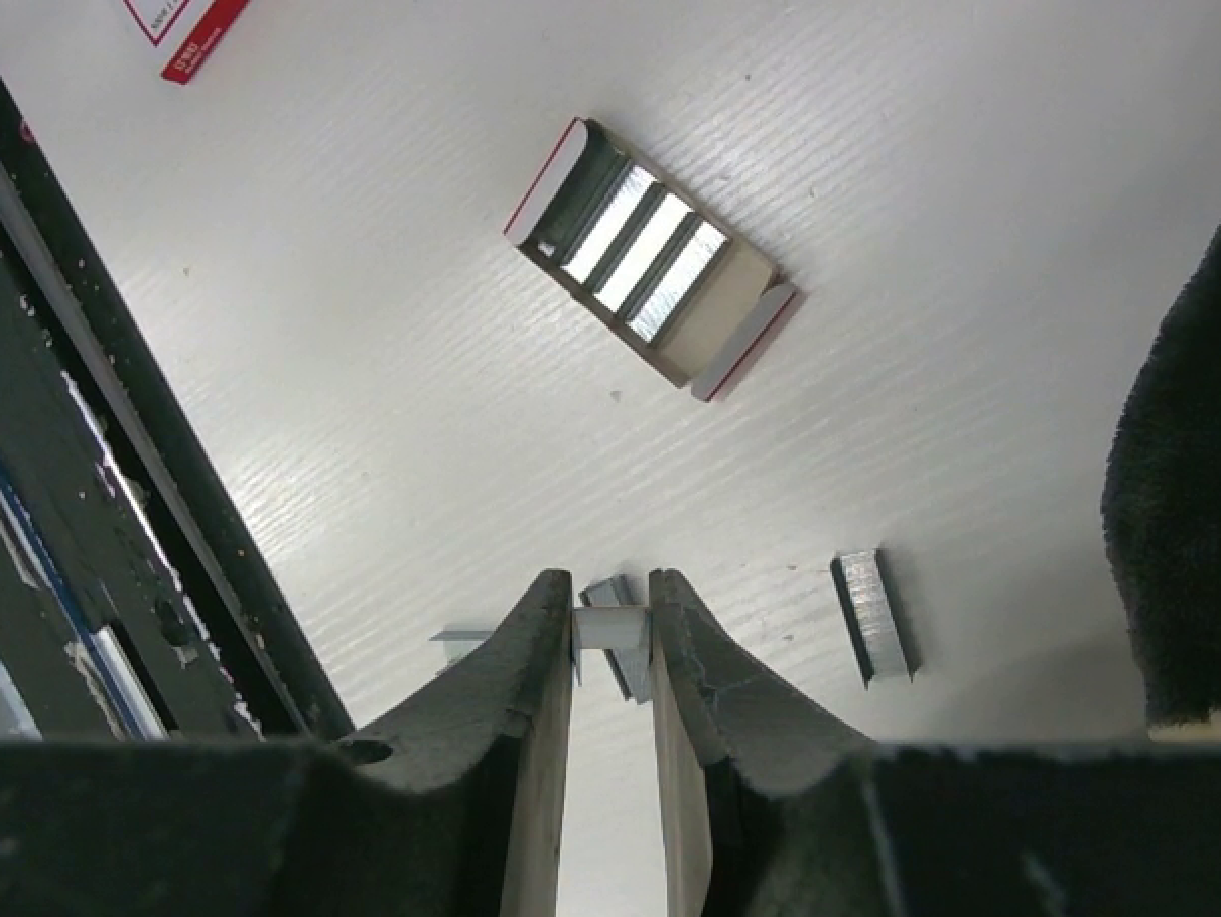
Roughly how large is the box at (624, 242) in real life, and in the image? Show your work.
Real size ≈ 7.7 cm
Opposite edges: (540, 174), (759, 351)
Size in pixels = √((759 - 540)² + (351 - 174)²) = 282 px
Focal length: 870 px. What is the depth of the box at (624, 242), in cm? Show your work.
Depth = focal length · real size / size in pixels = 870 · 7.7 / 282 = 23.8 cm
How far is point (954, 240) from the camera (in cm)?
21.4
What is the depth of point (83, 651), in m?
0.35
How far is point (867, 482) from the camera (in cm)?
23.3
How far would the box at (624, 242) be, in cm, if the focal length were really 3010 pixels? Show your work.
Depth = focal length · real size / size in pixels = 3010 · 7.7 / 282 = 82.2 cm
